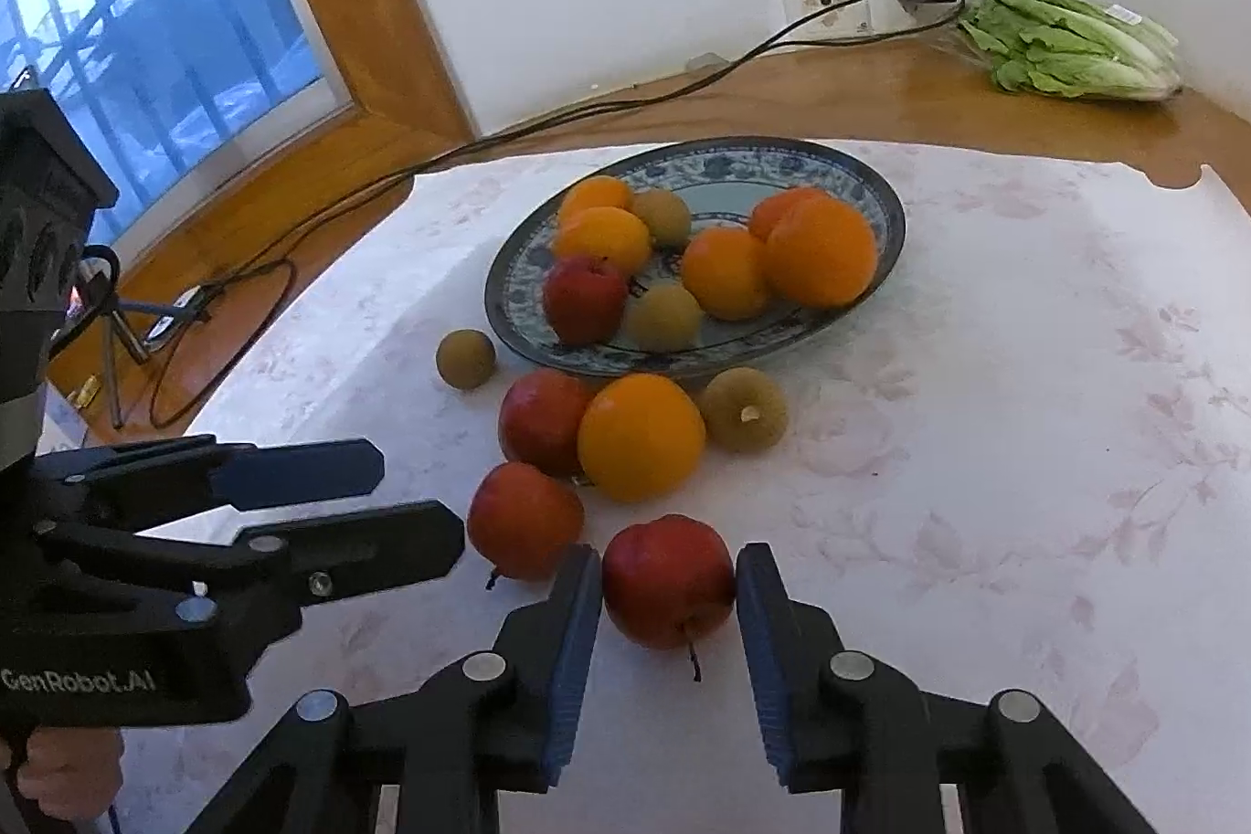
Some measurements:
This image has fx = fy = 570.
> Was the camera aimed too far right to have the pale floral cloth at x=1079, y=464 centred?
no
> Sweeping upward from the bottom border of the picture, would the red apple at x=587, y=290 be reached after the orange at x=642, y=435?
yes
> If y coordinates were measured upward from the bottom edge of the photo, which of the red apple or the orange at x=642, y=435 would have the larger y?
the red apple
